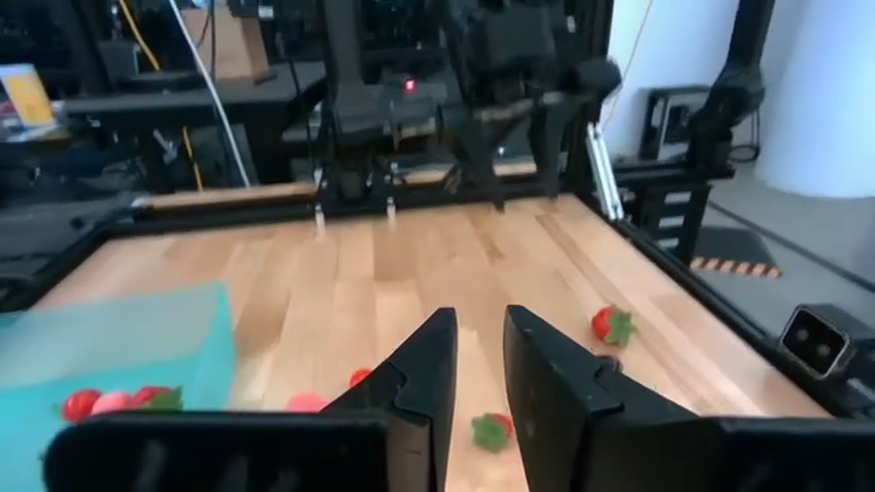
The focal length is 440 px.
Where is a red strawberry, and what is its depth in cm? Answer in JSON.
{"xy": [611, 320], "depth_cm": 39.5}
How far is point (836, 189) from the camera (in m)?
2.68
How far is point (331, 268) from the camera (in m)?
0.54
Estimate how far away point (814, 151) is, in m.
2.73
